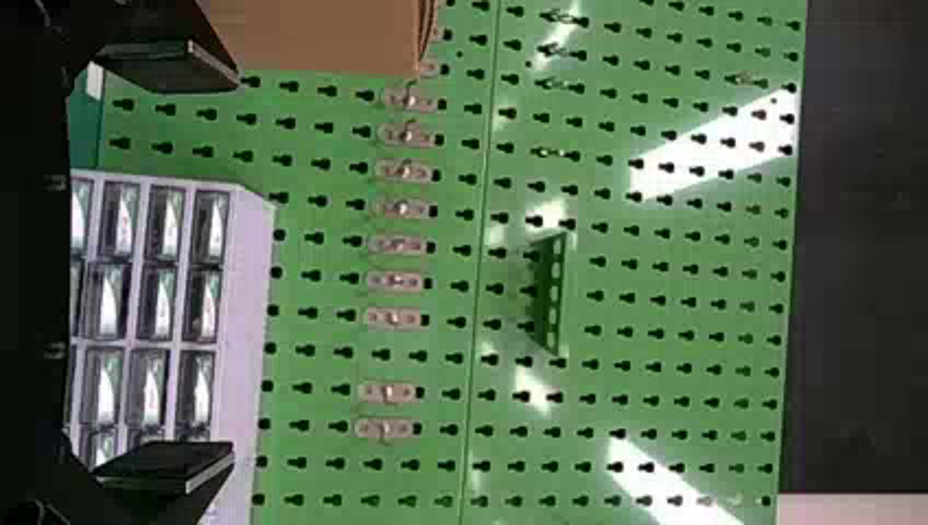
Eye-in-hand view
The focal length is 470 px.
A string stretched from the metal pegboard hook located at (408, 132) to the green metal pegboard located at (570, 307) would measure 369mm.
